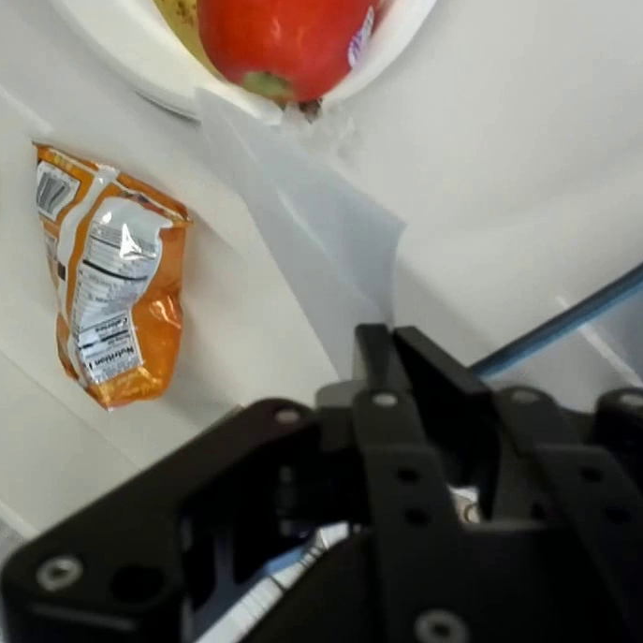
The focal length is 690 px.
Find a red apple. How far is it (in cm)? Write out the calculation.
Location: (285, 19)
Edge pixels: (200, 35), (369, 35)
Apparent size = 369 - 200 = 169 px
Real size: about 7.0 cm
Distance = focal length * real size / apparent size = 690 * 7.0 / 169 = 28.6 cm
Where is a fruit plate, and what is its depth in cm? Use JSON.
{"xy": [102, 0], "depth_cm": 35.8}
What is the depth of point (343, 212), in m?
0.175
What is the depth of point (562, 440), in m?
0.109
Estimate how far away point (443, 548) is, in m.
0.081
